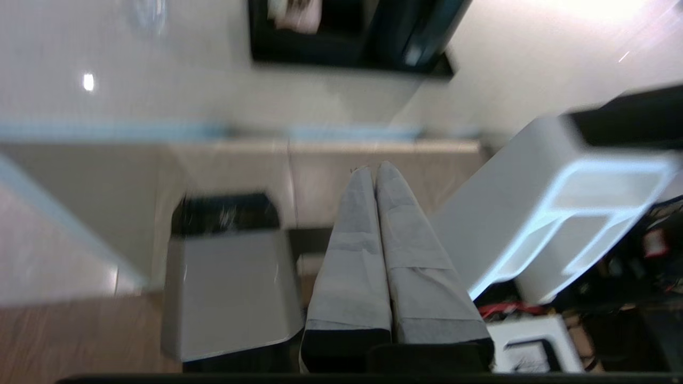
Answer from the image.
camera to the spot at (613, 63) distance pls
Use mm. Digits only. 782
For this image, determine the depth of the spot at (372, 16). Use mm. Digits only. 514
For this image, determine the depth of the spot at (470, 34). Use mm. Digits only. 694
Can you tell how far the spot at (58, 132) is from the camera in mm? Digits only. 425
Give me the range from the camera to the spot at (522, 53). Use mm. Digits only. 711
